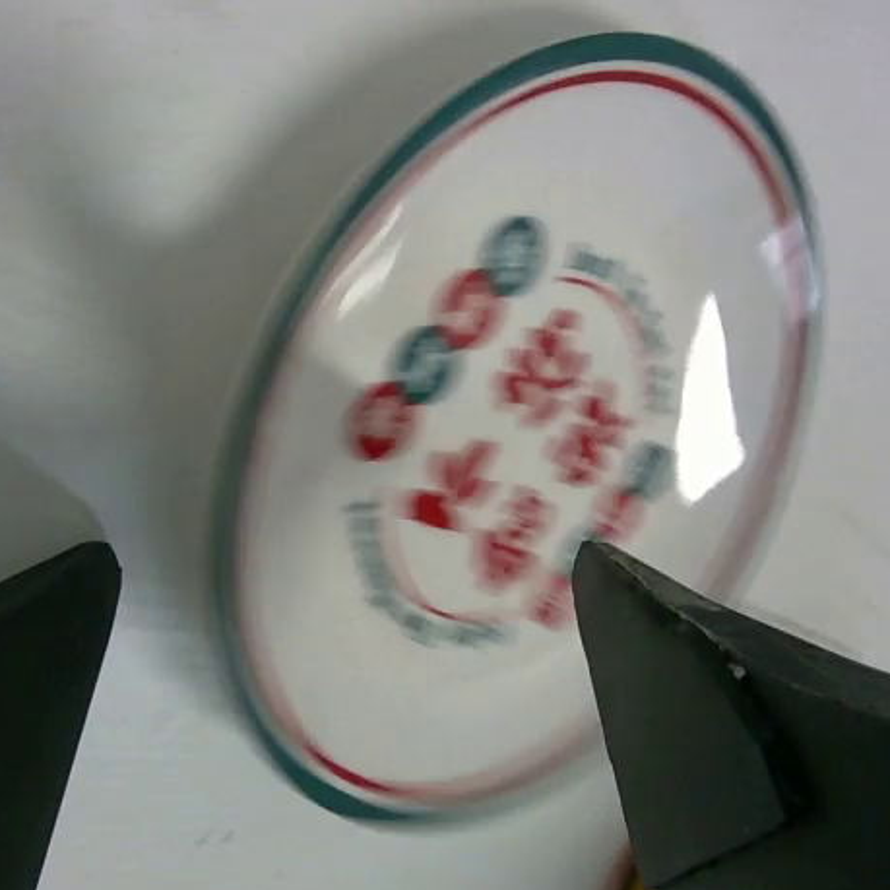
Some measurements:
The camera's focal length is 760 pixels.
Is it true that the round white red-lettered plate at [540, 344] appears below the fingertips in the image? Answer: No.
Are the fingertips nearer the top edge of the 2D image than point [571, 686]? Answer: Yes.
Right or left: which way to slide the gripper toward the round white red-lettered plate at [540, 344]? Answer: Right.
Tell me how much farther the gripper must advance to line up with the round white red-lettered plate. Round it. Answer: 7 cm.
